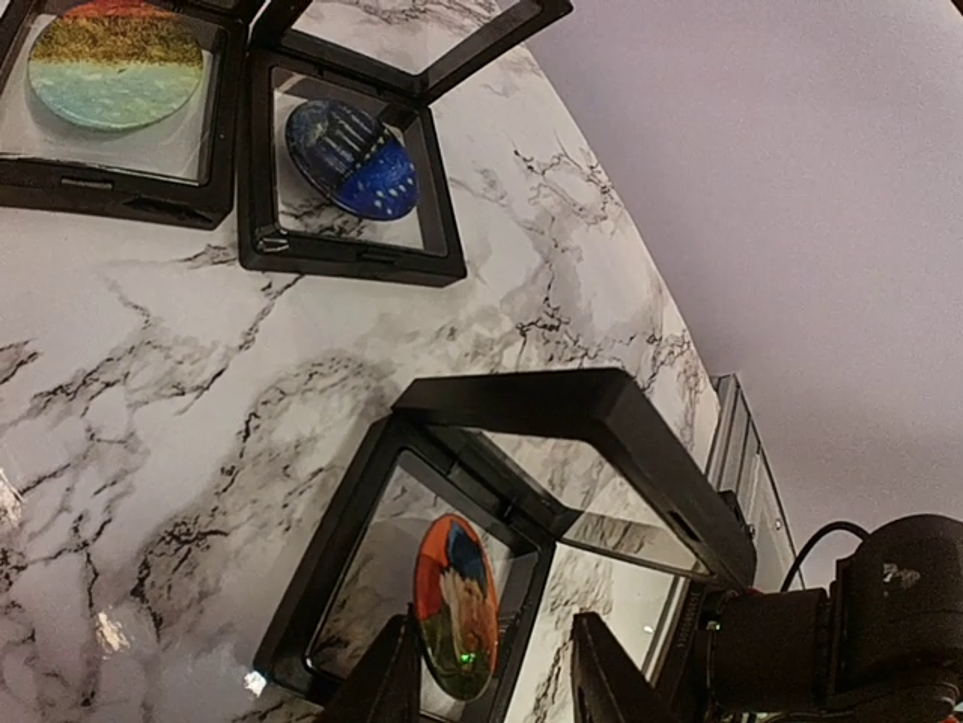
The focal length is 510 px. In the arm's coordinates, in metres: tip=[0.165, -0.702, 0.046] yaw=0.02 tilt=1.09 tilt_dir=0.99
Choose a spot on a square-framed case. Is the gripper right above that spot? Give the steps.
Square-framed case: at (122, 89)
Going straight down, the gripper lands at: (469, 633)
Gap right in the picture ≈ -0.096 m
Gap up in the picture ≈ 0.101 m
Picture right, in the arm's axes = (cos(yaw), sin(yaw)) = (cos(0.02), sin(0.02)) = (1.000, 0.020)
Picture up, in the arm's axes = (-sin(yaw), cos(yaw)) = (-0.020, 1.000)
Move = gap right · picture right + gap up · picture up = -0.096 · (1.000, 0.020) + 0.101 · (-0.020, 1.000) = (-0.098, 0.099) m
New position = tip + move = (0.165, -0.702) + (-0.098, 0.099) = (0.067, -0.603) m
Distance to move = √((-0.098)² + 0.099²) = 0.139 m
Lined up (within 0.02 m)? 0.139 ≥ 0.02, so no
